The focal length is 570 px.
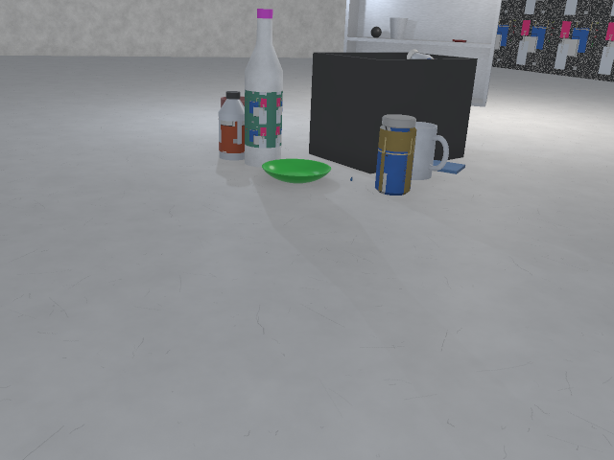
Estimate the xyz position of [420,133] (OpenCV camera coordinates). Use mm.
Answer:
(216, -183, 1074)

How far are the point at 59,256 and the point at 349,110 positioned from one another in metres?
0.657

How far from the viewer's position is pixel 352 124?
3.770 ft

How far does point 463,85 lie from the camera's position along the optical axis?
123.4cm

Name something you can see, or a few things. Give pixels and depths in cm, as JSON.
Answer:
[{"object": "bowl", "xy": [295, 170], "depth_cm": 111.6}, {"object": "jar", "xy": [395, 154], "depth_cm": 97.0}, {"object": "bottle", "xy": [263, 97], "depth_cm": 110.1}]

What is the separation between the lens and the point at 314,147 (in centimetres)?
126.1

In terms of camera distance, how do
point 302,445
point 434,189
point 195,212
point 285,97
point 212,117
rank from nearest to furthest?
point 302,445 < point 195,212 < point 434,189 < point 212,117 < point 285,97

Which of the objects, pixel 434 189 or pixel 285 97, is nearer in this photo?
pixel 434 189

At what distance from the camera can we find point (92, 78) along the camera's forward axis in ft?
8.199

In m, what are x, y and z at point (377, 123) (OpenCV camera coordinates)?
(0.138, -0.209, 1.105)

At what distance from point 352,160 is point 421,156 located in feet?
0.491

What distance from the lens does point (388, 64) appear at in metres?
1.075

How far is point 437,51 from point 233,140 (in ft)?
4.550

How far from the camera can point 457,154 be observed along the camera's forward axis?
4.244ft

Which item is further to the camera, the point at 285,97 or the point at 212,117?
the point at 285,97

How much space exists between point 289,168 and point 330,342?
2.048ft

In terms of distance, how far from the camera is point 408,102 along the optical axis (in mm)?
1141

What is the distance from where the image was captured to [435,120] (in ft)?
3.967
